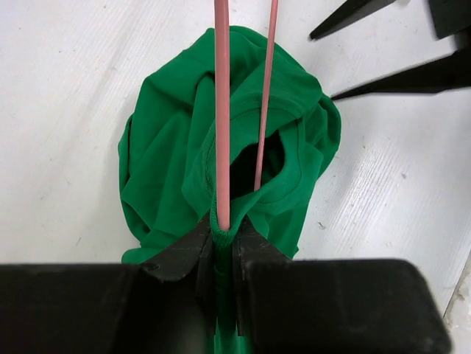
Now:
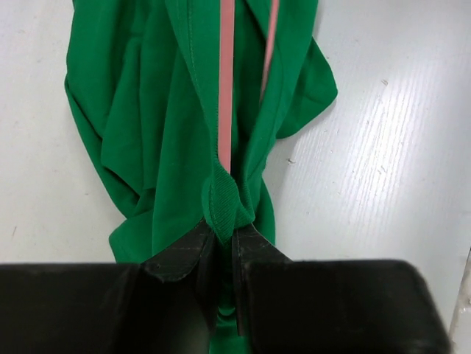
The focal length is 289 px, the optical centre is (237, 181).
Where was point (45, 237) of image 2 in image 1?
[103, 252]
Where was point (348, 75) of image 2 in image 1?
[374, 165]
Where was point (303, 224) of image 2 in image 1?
hidden
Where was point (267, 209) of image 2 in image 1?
hidden
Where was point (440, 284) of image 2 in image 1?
hidden
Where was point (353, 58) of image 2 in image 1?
[380, 153]
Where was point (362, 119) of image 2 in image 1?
[378, 202]
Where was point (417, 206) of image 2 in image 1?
hidden
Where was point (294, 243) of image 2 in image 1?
hidden
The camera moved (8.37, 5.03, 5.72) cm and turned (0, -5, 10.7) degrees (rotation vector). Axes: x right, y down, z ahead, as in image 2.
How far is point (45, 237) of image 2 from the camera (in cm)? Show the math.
Match in image 1: (103, 252)
Lens distortion: small
With the camera's turn undone = (103, 252) rotated by (0, 5, -10.7) degrees = (147, 270)
Parallax in x = 147 - 45 = 102 px
Pixels from centre = 147 - 237 = -90 px
Depth = (focal length · move right - pixels from centre · move ahead) / parallax = (289 · 8.37 - (-90) · 5.72) / 102 = (2418.93 - (-514.8)) / 102 = 2933.73 / 102 = 28.8 cm
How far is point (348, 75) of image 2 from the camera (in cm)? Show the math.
Match in image 1: (374, 165)
Lens distortion: small
With the camera's turn undone = (374, 165) rotated by (0, 5, -10.7) degrees = (400, 136)
Parallax in y = 136 - 75 = 61 px
Pixels from centre = 136 - 181 = -45 px
Depth = (focal length · move down - pixels from centre · move ahead) / parallax = (289 · 5.03 - (-45) · 5.72) / 61 = (1453.67 - (-257.4)) / 61 = 1711.07 / 61 = 28.1 cm
